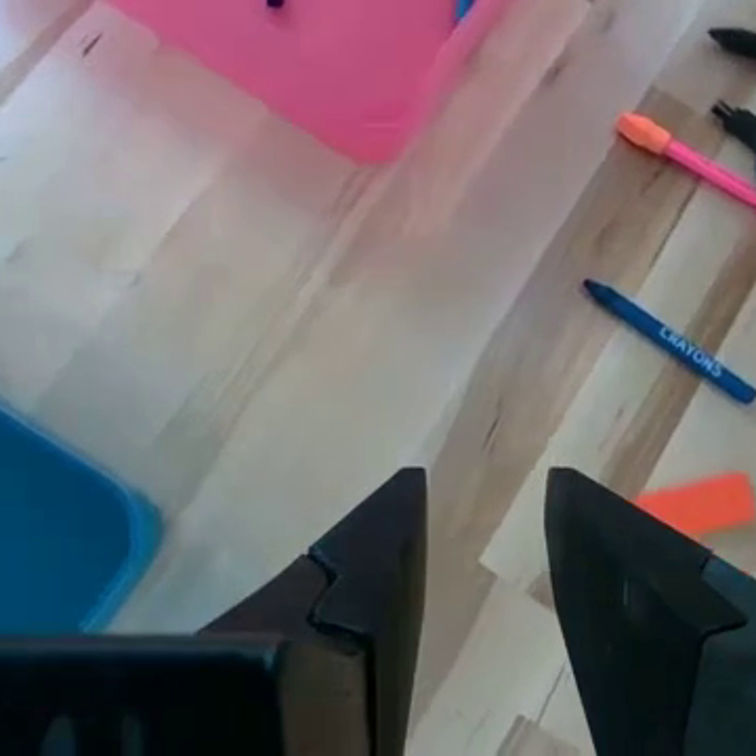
the blue crayon left-right relation to gripper: right
remaining stroke from the gripper tips to the blue crayon (millimetres): 187
